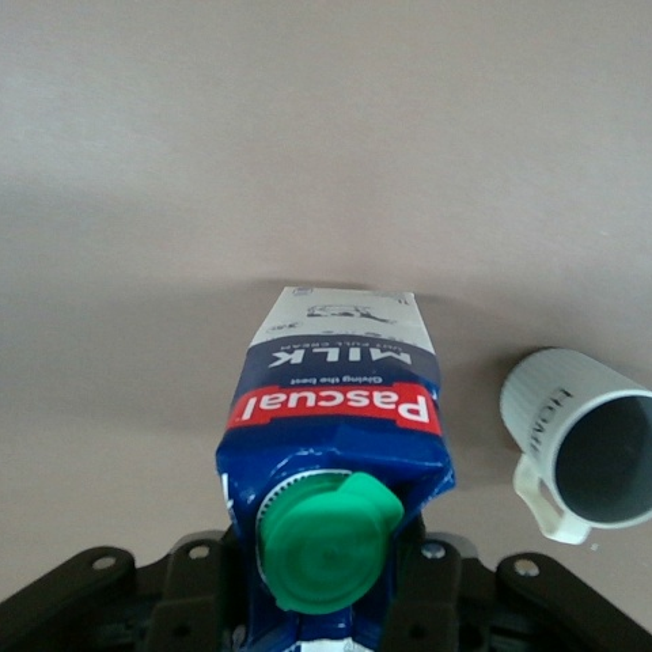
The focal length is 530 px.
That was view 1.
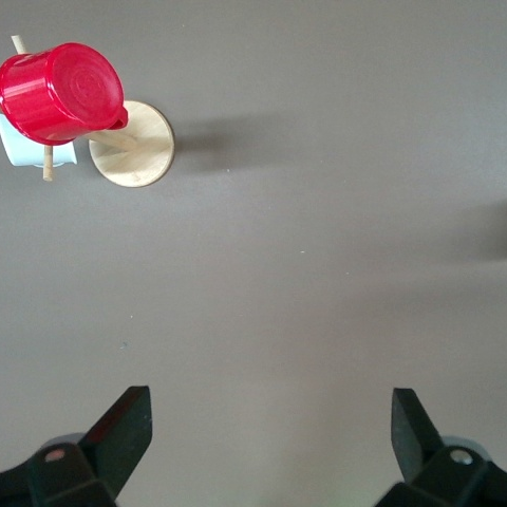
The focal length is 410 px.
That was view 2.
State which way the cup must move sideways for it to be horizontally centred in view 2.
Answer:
Right.
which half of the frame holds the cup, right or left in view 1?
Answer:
Right.
